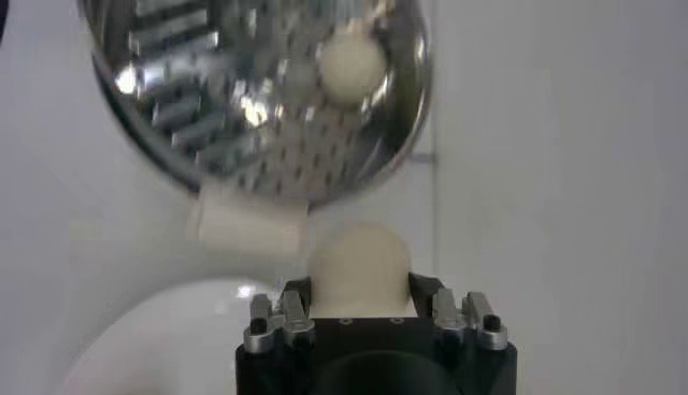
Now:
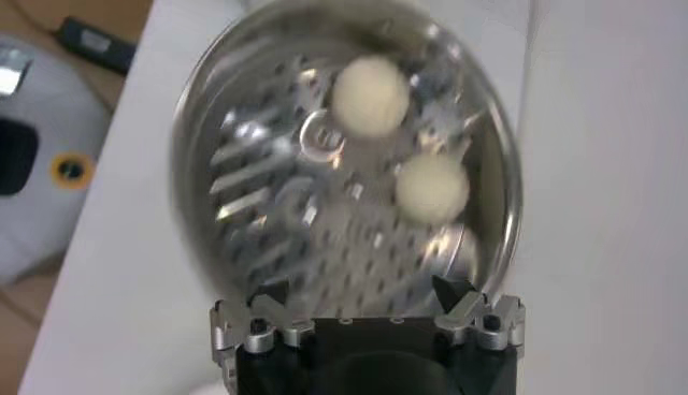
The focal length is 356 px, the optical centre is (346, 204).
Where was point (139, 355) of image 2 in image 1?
[78, 273]
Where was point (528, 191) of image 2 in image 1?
[447, 101]
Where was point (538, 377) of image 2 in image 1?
[469, 255]
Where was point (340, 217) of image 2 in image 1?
[269, 96]
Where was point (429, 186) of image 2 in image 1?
[349, 57]
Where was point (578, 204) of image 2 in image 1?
[489, 100]
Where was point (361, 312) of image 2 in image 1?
[301, 185]
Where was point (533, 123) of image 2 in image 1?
[446, 39]
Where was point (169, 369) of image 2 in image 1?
[114, 285]
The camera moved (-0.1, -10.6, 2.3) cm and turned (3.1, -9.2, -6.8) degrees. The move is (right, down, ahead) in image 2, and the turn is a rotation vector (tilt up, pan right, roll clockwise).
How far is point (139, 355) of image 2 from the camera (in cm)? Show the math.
In image 1: (78, 273)
Lens distortion: small
Without the rotation = (78, 273) rotated by (-3.1, 9.2, 6.8) degrees = (150, 259)
Shift in y = 259 - 355 = -96 px
Pixels from centre = 259 - 204 = 55 px
Depth = (focal length * move down - pixels from centre * move ahead) / shift = (356 * (-10.6) - 55 * 2.3) / (-96) = (-3773.6 - 126.5) / (-96) = -3900.1 / (-96) = 40.6 cm
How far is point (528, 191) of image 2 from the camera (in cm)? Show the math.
In image 1: (447, 101)
Lens distortion: small
Without the rotation = (447, 101) rotated by (-3.1, 9.2, 6.8) degrees = (522, 132)
Shift in y = 132 - 191 = -59 px
Pixels from centre = 132 - 204 = -72 px
Depth = (focal length * move down - pixels from centre * move ahead) / shift = (356 * (-10.6) - (-72) * 2.3) / (-59) = (-3773.6 - (-165.6)) / (-59) = -3608 / (-59) = 61.2 cm
